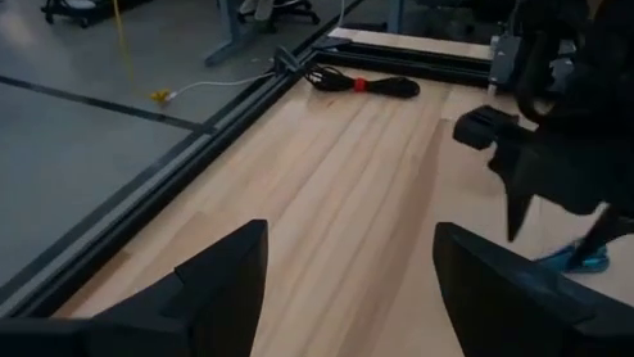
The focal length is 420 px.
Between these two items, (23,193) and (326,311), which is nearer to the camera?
(326,311)

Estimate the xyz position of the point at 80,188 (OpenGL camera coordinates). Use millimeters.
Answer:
(-1149, -46, -2016)

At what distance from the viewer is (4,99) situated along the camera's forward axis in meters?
2.801

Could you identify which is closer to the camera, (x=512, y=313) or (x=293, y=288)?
(x=512, y=313)

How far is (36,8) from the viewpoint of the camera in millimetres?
4371

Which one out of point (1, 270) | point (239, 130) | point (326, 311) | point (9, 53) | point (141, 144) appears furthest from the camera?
point (9, 53)

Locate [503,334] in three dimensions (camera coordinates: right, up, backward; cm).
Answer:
(3.4, -2.9, -7.6)

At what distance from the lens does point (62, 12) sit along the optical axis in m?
3.975

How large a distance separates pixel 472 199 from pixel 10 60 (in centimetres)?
398.1

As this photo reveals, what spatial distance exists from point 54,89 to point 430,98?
3.037m

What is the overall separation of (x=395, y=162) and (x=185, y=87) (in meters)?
2.548

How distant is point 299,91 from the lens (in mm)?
699

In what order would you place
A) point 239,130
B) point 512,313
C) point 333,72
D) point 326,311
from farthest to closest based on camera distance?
point 333,72 → point 239,130 → point 326,311 → point 512,313

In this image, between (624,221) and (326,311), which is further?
(326,311)

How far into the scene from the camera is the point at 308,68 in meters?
0.746

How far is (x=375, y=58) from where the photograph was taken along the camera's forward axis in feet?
2.488

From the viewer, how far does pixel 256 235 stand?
3.74 inches

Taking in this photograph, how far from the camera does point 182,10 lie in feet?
13.544

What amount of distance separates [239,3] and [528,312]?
3.942m

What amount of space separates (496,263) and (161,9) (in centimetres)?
475.0

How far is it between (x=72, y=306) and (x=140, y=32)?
3842 mm

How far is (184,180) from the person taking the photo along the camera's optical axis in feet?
1.656

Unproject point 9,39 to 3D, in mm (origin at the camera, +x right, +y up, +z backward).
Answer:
(-2746, 1244, -3683)
